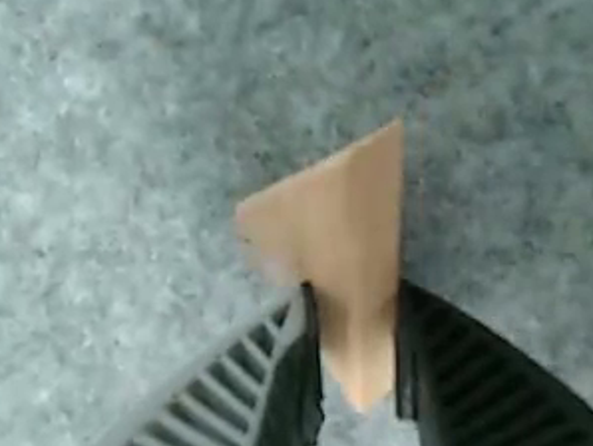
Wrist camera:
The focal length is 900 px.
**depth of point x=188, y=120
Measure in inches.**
5.4 in.

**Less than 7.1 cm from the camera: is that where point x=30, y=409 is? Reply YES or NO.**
NO.

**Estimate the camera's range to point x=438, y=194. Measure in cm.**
12.9 cm.

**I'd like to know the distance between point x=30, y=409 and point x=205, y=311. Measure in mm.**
37 mm.

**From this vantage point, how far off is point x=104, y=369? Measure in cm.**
15.1 cm.

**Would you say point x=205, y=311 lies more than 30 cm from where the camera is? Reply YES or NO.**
NO.

